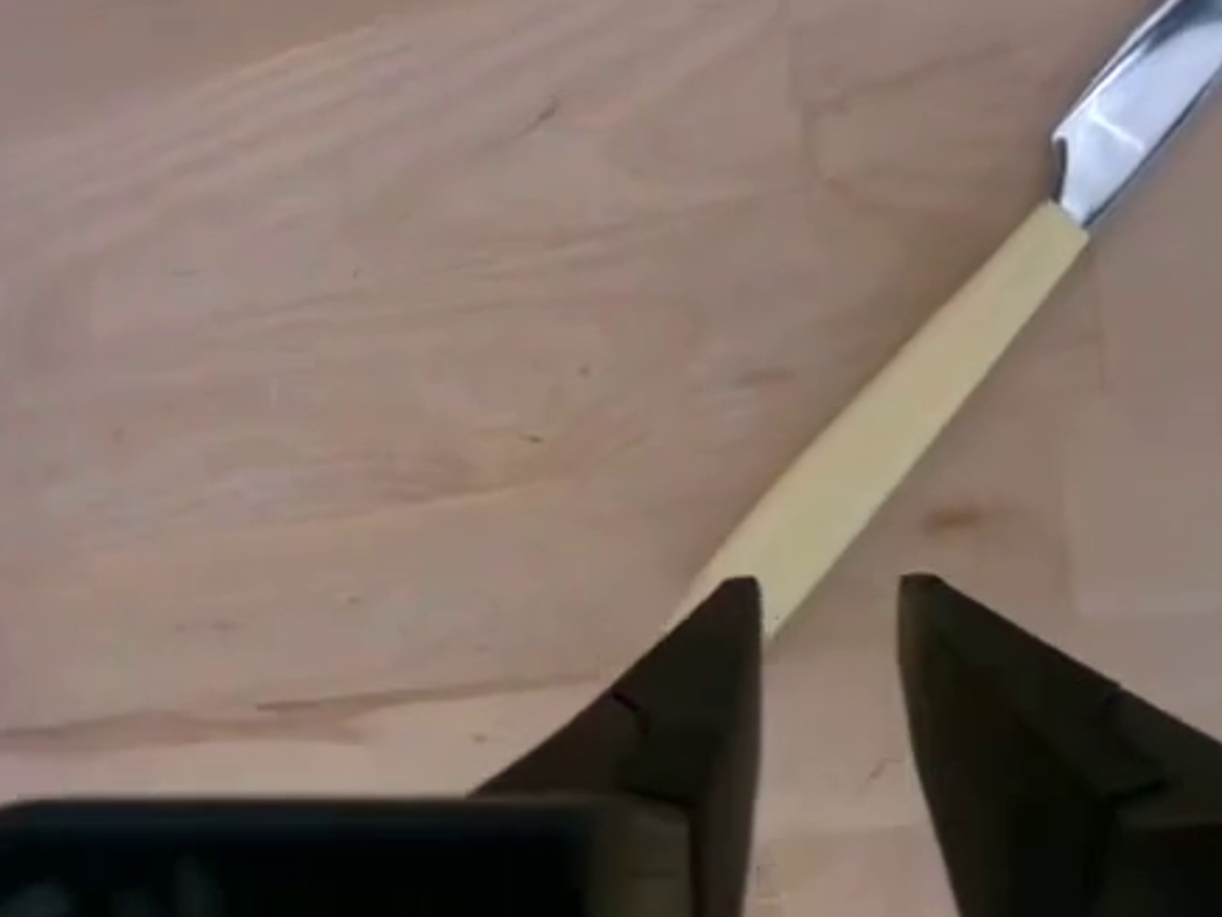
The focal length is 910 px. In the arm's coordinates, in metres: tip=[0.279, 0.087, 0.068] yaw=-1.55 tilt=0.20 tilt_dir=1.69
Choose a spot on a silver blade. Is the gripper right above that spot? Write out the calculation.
Silver blade: pixel (1172, 49)
Spot straight below the gripper: (867, 422)
Error right in the image ≈ 0.046 m
Error up in the image ≈ 0.064 m
Image right, in the arm's axes = (cos(yaw), sin(yaw)) = (cos(-1.55), sin(-1.55)) = (0.021, -1.000)
Image up, in the arm's axes = (-sin(yaw), cos(yaw)) = (1.000, 0.021)
Move = error right * image right + error up * image up = 0.046 * (0.021, -1.000) + 0.064 * (1.000, 0.021) = (0.065, -0.045) m
Target = tip + move = (0.279, 0.087) + (0.065, -0.045) = (0.344, 0.042) m
Distance to move = sqrt(0.065^2 + (-0.045)^2) = 0.079 m
Lined up (within 0.02 m)? 0.079 >= 0.02, so no
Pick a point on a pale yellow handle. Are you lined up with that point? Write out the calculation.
Pale yellow handle: pixel (819, 506)
Spot straight below the gripper: (867, 422)
Error right in the image ≈ -0.008 m
Error up in the image ≈ -0.018 m
Image right, in the arm's axes = (cos(yaw), sin(yaw)) = (cos(-1.55), sin(-1.55)) = (0.021, -1.000)
Image up, in the arm's axes = (-sin(yaw), cos(yaw)) = (1.000, 0.021)
Move = error right * image right + error up * image up = -0.008 * (0.021, -1.000) + (-0.018) * (1.000, 0.021) = (-0.018, 0.008) m
Target = tip + move = (0.279, 0.087) + (-0.018, 0.008) = (0.261, 0.095) m
Distance to move = sqrt((-0.018)^2 + 0.008^2) = 0.01970 m
Lined up (within 0.02 m)? 0.01970 < 0.02, so yes
